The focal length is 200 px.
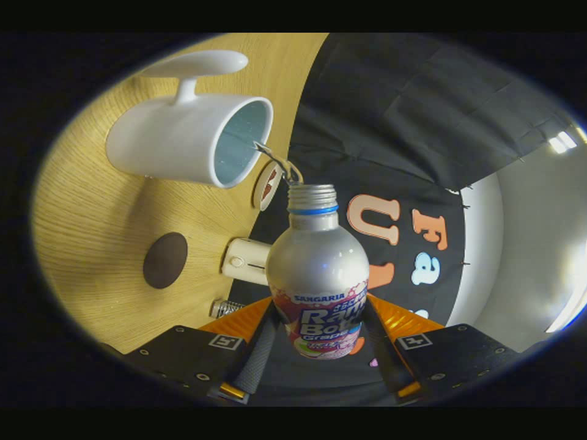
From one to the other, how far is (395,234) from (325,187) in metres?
0.987

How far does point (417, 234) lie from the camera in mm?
951

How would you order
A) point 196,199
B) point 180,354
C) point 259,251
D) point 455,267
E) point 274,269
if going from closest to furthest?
1. point 180,354
2. point 274,269
3. point 196,199
4. point 259,251
5. point 455,267

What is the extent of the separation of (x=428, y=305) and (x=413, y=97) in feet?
3.937

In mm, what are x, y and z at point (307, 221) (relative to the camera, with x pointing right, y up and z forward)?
(8, -1, 106)

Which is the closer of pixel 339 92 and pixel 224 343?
pixel 224 343

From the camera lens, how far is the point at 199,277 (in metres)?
0.410

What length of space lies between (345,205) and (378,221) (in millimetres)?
197

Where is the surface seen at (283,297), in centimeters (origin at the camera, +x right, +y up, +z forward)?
(-0.7, -5.1, 10.8)

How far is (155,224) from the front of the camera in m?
0.208

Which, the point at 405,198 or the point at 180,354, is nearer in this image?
the point at 180,354

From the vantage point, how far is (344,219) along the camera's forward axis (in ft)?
3.153

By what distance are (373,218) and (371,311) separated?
935mm

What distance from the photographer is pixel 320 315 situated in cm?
10.3

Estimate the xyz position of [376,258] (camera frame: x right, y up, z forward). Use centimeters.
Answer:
(40.3, -21.6, 89.4)

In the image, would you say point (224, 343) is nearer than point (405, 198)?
Yes

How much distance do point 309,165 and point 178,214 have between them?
872 millimetres

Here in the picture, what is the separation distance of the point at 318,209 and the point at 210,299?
569 mm

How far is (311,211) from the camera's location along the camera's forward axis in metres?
0.104

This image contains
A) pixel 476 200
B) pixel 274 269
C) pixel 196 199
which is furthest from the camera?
pixel 476 200

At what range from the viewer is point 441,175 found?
37.54 inches

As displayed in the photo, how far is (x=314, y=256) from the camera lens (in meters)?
0.100

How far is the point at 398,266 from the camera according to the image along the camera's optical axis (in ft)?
2.906
